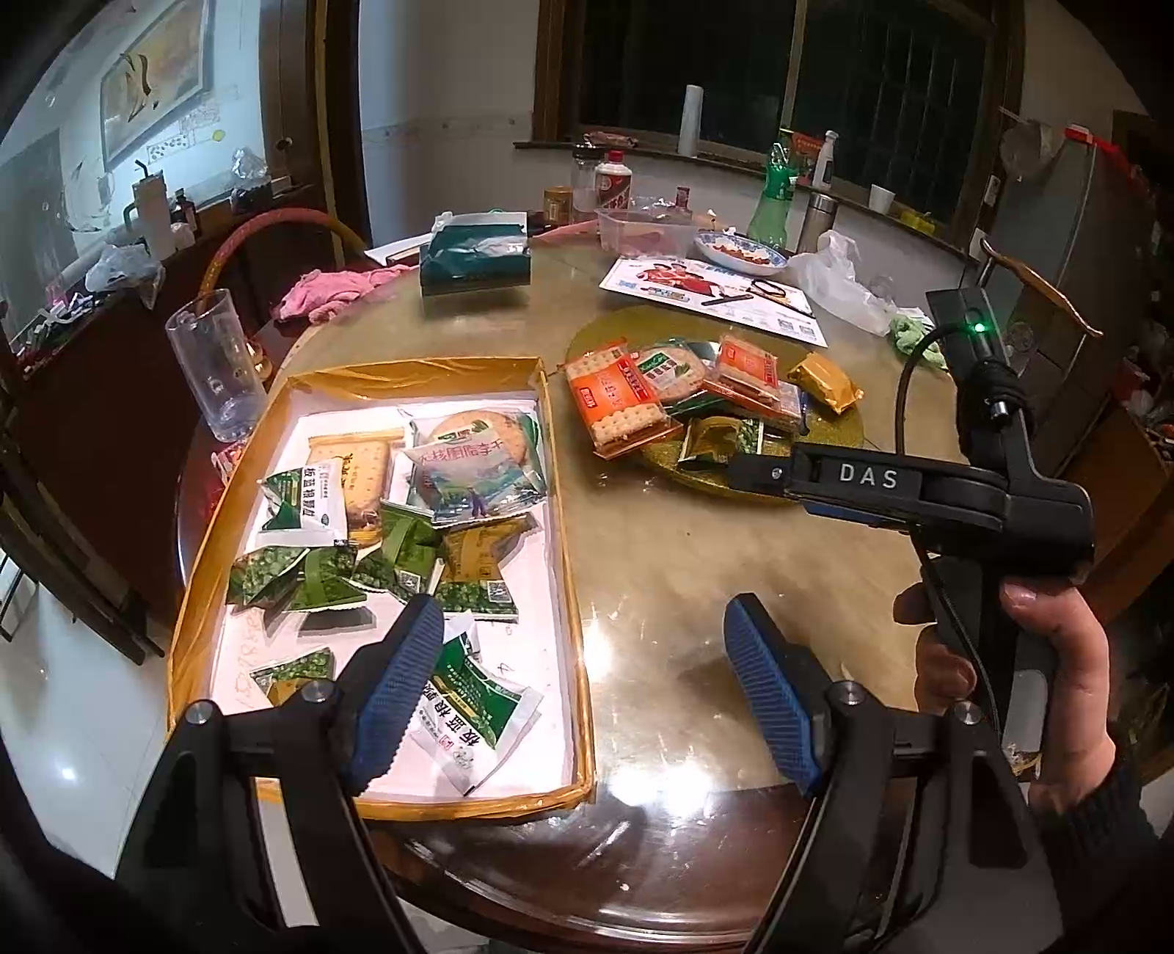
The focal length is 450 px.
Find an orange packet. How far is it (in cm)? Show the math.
Location: (621, 412)
Edge pixels: (581, 414), (650, 386)
Size in the image = √((650 − 581)² + (414 − 386)²) = 74 px
True size ≈ 5.8 cm
Distance from the camera = focal length × true size / size in the image = 450 × 5.8 / 74 = 35.3 cm
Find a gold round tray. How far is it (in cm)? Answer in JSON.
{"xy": [642, 326], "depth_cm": 50.0}
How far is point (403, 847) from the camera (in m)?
0.173
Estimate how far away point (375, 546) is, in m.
0.262
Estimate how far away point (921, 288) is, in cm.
130.3
